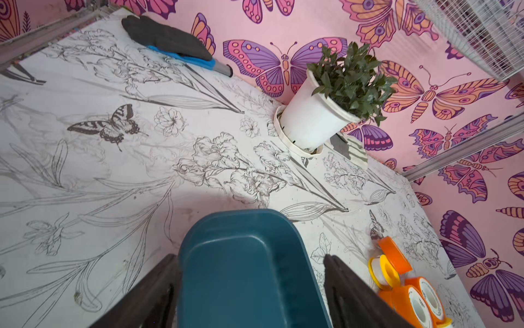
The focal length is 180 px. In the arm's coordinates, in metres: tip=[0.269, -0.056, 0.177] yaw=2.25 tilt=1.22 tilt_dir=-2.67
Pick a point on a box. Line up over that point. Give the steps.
Box: pixel (241, 283)
Going straight down, the gripper lands at: (179, 298)
Gap right in the picture ~ 0.074 m
Gap up in the picture ~ 0.017 m
Picture right, in the arm's axes = (cos(yaw), sin(yaw)) = (cos(2.25), sin(2.25)) = (-0.628, 0.778)
Picture up, in the arm's axes = (-sin(yaw), cos(yaw)) = (-0.778, -0.628)
Move = gap right * picture right + gap up * picture up = 0.074 * (-0.628, 0.778) + 0.017 * (-0.778, -0.628) = (-0.060, 0.047) m
New position = tip + move = (0.269, -0.056) + (-0.060, 0.047) = (0.209, -0.009) m
Distance to move = sqrt((-0.060)**2 + 0.047**2) = 0.076 m
Already lined up (within 0.02 m)? 0.076 >= 0.02, so no
